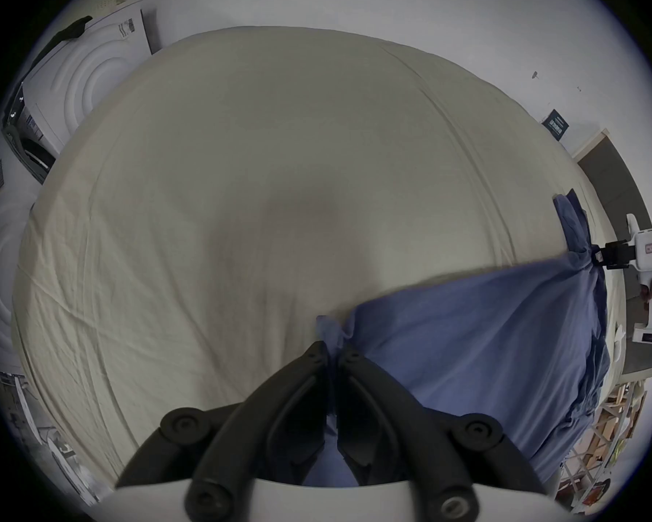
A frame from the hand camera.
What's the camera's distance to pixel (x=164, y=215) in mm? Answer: 129
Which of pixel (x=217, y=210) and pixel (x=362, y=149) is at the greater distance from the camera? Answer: pixel (x=362, y=149)
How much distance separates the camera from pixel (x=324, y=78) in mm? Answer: 204
